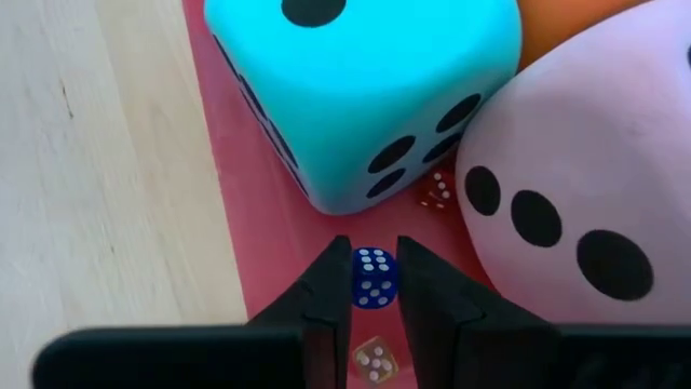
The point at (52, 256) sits 0.155 m from the camera.
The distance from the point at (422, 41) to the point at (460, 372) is 0.075 m.
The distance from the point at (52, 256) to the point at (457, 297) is 0.176 m.
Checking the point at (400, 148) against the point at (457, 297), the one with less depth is the point at (457, 297).
